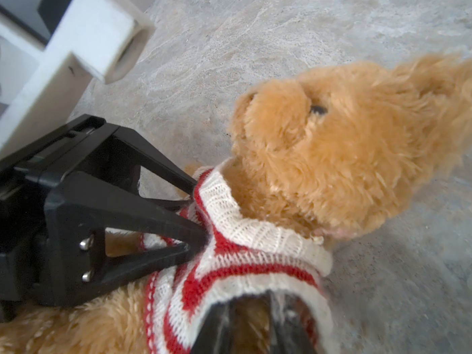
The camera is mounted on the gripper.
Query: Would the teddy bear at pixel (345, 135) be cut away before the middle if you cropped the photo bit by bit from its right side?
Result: yes
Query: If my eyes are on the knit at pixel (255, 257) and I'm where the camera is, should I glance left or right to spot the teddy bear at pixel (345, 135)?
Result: right
